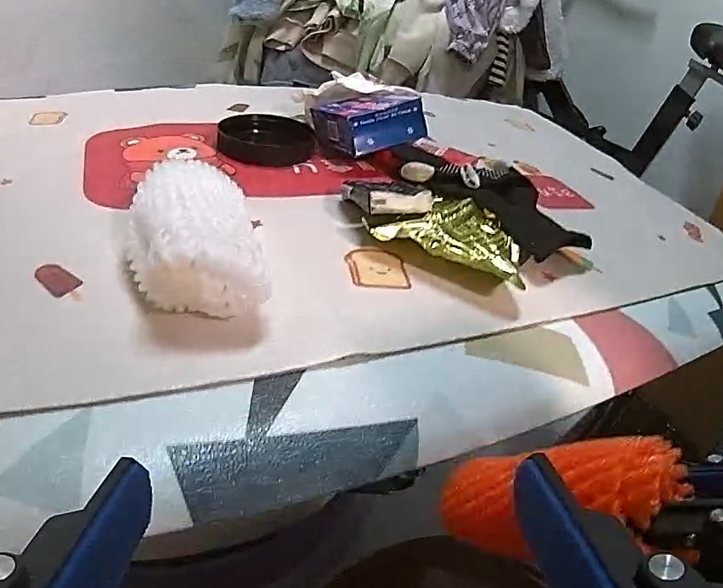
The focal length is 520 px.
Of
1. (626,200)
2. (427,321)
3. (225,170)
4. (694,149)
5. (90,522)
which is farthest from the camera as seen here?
(694,149)

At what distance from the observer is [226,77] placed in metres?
1.20

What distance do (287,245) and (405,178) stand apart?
166mm

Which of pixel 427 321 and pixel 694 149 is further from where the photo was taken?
pixel 694 149

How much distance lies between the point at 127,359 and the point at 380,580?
266 mm

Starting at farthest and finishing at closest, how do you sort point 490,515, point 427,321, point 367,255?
point 367,255 → point 427,321 → point 490,515

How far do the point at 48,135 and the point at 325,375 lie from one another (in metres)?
0.39

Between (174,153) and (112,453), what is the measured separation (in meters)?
0.32

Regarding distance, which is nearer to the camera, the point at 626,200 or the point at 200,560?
the point at 200,560

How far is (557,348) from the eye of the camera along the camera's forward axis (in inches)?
12.63

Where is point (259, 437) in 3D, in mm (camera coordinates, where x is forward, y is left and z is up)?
(224, 45, -64)

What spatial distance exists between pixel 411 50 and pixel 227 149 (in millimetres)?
637

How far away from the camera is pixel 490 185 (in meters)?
0.41

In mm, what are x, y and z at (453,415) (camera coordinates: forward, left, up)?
(262, -48, -62)

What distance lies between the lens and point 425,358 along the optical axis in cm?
28.7

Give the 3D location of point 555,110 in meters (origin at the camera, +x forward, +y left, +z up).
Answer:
(1.352, -0.553, 0.521)

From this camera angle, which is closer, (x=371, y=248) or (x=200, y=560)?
(x=371, y=248)

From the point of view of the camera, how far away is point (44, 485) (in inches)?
6.97

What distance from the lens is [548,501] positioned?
9.7 cm

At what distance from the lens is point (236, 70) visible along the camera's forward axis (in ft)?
3.91

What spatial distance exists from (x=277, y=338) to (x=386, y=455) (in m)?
0.08

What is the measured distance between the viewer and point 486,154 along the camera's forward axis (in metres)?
0.59

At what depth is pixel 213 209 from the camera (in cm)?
27.4
